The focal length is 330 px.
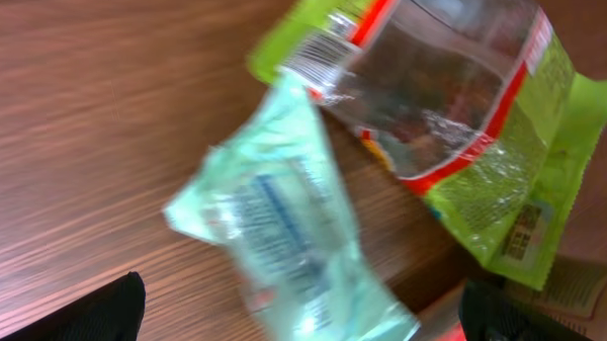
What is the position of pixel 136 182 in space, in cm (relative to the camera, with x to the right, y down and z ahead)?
(-7.8, 0.6, 15.3)

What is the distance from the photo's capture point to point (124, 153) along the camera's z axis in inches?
6.02

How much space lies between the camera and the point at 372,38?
6.27 inches

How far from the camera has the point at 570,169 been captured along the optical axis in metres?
0.172

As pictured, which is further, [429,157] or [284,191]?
[429,157]

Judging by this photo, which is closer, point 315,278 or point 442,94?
point 315,278

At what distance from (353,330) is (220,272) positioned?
0.221 ft

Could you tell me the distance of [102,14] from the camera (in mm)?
156

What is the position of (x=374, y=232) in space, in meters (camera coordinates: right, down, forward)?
(0.039, 0.033, 0.178)

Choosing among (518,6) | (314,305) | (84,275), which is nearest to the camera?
(314,305)

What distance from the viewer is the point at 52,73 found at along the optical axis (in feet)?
0.487

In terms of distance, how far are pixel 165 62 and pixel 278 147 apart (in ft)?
0.251

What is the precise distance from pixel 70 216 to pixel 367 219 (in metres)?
0.143

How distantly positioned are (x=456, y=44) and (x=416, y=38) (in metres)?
0.021

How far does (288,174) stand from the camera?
0.134m

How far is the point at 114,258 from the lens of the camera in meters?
0.148

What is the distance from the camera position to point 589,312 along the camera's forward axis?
5.56 inches

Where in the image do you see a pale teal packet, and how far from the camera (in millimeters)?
(286, 234), 127 millimeters
